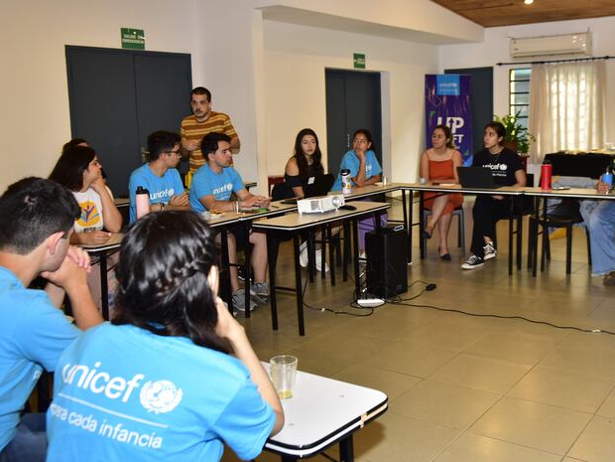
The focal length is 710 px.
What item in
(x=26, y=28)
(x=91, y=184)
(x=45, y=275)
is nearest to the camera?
(x=45, y=275)

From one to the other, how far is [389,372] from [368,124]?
7369mm

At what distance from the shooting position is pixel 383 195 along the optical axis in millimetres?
6572

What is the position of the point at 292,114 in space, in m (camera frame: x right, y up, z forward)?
(-0.19, 1.47, 8.98)

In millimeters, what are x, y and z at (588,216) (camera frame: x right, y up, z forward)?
(2321, 123, 5755)

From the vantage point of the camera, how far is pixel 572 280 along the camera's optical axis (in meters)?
5.55

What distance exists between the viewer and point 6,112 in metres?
6.02

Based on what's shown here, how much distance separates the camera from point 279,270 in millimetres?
6353

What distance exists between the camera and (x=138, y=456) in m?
1.32

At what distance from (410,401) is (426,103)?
876 centimetres

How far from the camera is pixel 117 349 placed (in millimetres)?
1369

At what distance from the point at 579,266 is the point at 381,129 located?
5.33m

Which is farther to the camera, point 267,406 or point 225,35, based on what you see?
point 225,35

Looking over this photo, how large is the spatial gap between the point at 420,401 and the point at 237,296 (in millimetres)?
2115

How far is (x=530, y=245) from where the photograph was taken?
5973mm

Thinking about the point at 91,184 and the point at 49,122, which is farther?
the point at 49,122

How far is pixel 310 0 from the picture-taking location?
7.67 metres

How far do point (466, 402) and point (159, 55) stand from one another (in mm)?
5379

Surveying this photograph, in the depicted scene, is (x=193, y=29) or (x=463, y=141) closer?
(x=193, y=29)

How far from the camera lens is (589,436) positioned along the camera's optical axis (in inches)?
114

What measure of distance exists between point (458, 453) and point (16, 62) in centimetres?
504

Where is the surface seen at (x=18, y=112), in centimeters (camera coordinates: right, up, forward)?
(-246, 101, 611)

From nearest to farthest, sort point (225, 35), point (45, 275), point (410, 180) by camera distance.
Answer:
point (45, 275) → point (225, 35) → point (410, 180)
